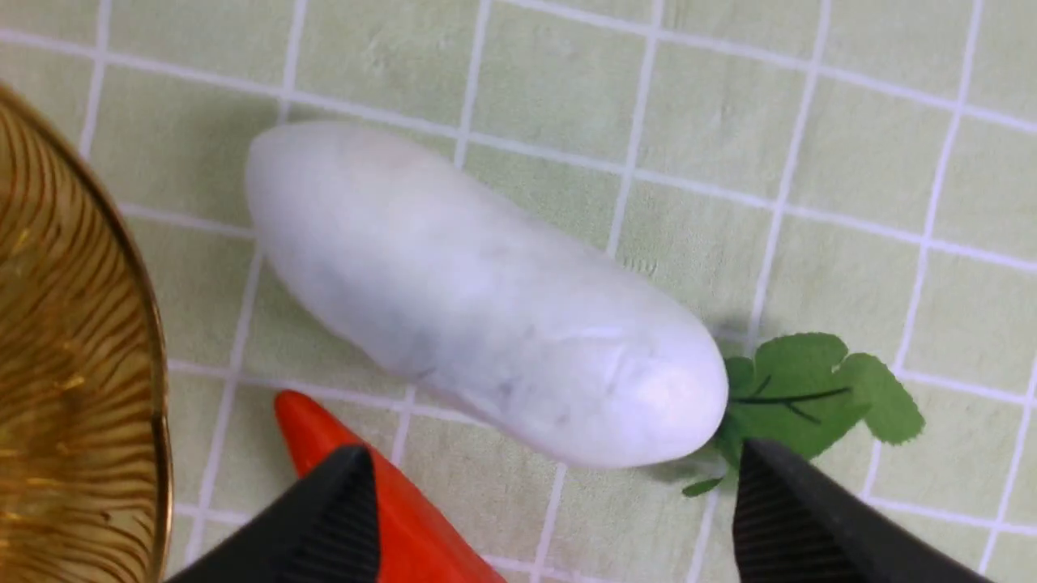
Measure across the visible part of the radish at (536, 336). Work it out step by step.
Actual size ≈ 12.4 cm
Edge pixels: (247, 166), (709, 438)
Size in the image = √((709 − 247)² + (438 − 166)²) = 536 px
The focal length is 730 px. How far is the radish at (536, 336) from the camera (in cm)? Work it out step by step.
Distance from the camera = focal length × actual size ÷ size in the image = 730 × 12.4 ÷ 536 = 16.9 cm
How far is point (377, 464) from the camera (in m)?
0.194
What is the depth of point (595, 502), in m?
0.211
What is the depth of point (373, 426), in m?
0.202
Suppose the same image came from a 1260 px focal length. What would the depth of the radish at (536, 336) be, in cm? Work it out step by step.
Distance from the camera = focal length × actual size ÷ size in the image = 1260 × 12.4 ÷ 536 = 29.1 cm
